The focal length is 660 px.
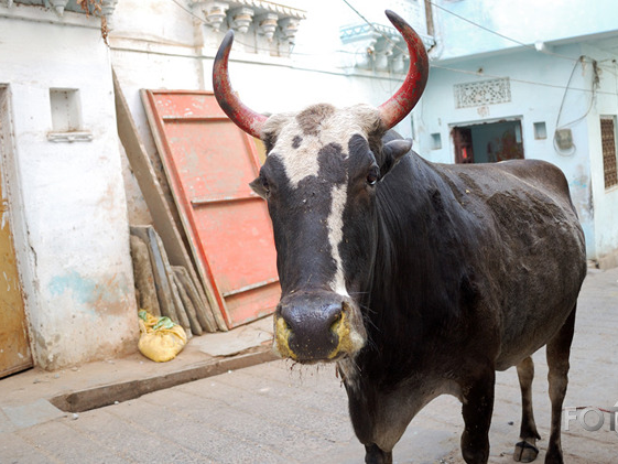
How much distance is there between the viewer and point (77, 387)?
5.28m

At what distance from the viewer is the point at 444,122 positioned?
1213 centimetres

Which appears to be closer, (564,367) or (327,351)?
(327,351)

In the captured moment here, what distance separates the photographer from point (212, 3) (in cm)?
759

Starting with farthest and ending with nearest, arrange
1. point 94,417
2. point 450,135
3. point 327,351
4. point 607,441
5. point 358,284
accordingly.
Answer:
point 450,135 → point 94,417 → point 607,441 → point 358,284 → point 327,351

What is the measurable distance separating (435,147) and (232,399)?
831 centimetres

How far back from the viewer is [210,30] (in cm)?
787

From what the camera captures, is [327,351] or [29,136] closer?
[327,351]

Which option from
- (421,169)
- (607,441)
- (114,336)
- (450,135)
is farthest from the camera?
(450,135)

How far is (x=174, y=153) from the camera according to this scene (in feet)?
23.1

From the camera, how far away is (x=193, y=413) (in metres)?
4.82

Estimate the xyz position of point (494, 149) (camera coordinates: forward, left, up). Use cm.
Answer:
(1417, -401, 179)

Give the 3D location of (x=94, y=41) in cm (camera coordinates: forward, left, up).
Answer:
(616, 198, 176)

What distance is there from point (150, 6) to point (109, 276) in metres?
3.14

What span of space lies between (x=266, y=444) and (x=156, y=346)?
2216mm

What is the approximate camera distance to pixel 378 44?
33.9ft

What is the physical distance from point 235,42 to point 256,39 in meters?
0.42

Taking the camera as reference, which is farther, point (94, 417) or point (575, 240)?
point (94, 417)

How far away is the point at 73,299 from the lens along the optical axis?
5917mm

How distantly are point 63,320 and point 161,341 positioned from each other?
33.9 inches

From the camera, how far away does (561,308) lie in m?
3.69

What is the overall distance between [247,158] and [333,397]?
357 centimetres

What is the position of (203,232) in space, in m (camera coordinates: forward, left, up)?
(6.97, 1.11, 0.00)
